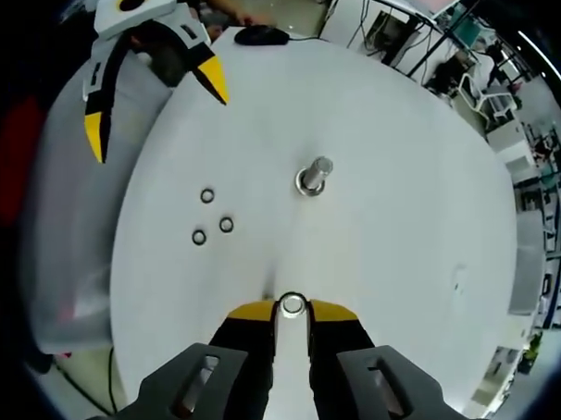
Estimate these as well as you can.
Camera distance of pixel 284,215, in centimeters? 23.2 cm
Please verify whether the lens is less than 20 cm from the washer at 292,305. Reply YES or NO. YES
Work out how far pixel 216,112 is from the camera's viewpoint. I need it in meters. 0.251 m
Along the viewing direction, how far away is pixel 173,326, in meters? 0.189 m
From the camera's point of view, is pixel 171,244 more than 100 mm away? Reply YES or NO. YES
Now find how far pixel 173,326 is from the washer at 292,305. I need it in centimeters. 18.7 cm
